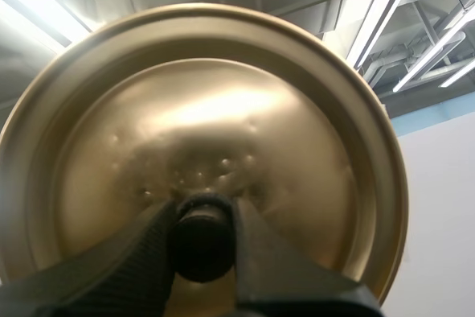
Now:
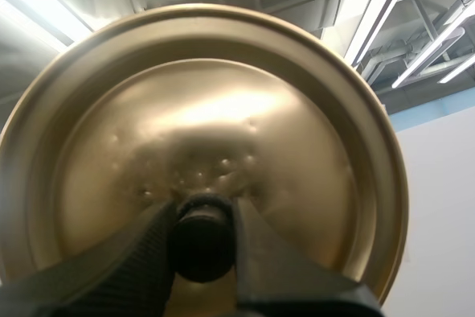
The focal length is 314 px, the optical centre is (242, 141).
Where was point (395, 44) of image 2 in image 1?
[396, 48]
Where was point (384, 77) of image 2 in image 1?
[385, 81]
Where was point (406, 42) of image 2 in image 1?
[407, 46]
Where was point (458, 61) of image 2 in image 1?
[459, 65]
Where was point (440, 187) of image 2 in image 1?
[442, 192]
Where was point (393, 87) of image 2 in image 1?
[394, 91]
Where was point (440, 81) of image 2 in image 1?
[441, 85]
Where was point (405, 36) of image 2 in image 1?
[406, 40]
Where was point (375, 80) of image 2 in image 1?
[376, 84]
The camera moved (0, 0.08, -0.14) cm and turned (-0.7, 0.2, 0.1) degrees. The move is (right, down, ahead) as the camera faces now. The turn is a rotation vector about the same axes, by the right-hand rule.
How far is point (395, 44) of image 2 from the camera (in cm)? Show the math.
In image 1: (396, 48)
Lens distortion: small
With the camera's turn undone = (396, 48) rotated by (0.7, -0.2, -0.1) degrees = (395, 44)
Shift in x = 395 − 395 = 0 px, too small to triangulate
Estimated depth ≈ 394.0 cm
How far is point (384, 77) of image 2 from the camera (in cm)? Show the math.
In image 1: (385, 81)
Lens distortion: small
With the camera's turn undone = (385, 81) rotated by (0.7, -0.2, -0.1) degrees = (384, 77)
Shift in x = 384 − 384 = 0 px, too small to triangulate
Estimated depth ≈ 459.3 cm
